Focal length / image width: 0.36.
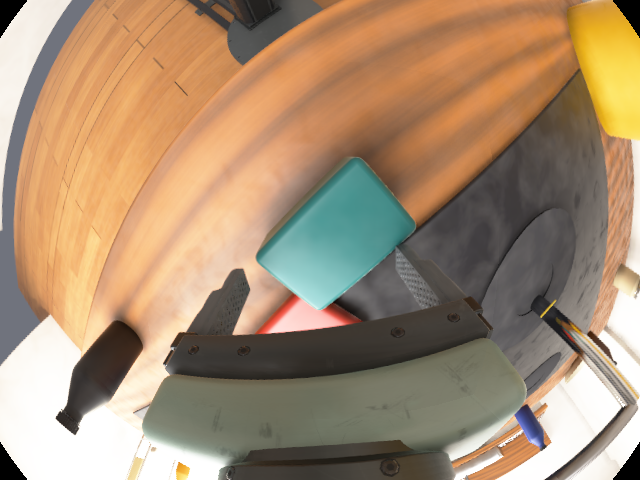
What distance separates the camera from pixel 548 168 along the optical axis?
17.6cm

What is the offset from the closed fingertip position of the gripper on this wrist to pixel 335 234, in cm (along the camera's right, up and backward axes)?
(1.0, 2.5, 1.0)

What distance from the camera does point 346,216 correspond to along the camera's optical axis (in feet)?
0.487

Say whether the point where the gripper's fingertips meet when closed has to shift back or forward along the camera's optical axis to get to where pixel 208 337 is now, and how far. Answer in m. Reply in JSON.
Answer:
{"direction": "back", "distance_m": 0.089}

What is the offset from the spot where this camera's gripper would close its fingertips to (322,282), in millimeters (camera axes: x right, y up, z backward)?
(1, -10, -3)

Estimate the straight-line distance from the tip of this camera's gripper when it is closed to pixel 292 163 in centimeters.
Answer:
9.2

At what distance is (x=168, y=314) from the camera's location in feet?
0.785

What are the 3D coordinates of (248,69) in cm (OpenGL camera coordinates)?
(-6.2, 14.8, -15.2)

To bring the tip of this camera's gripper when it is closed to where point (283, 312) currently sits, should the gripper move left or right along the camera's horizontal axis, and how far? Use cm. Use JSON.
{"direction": "left", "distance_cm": 3.4}

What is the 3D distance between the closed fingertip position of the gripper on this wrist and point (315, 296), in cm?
2.3

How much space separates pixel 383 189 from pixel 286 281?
0.094 metres

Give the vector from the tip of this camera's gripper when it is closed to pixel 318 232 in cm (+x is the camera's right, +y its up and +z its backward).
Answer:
(-0.1, 2.6, 1.1)

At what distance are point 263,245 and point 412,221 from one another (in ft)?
0.354

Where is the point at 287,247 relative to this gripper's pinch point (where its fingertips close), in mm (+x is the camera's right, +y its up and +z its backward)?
(-23, 16, 8)

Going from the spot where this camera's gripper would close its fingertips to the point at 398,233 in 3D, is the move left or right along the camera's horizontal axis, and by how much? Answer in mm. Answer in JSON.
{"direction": "right", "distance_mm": 55}

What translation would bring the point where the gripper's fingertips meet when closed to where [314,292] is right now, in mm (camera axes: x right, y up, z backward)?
(-4, -18, -6)

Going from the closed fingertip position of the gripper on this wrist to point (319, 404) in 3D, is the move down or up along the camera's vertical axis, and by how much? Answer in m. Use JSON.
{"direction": "down", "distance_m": 0.019}

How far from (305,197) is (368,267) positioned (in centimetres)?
7.0

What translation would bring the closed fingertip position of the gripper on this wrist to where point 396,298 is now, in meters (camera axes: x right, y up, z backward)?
(0.080, -0.040, -0.063)

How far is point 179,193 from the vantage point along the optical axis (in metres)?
0.188
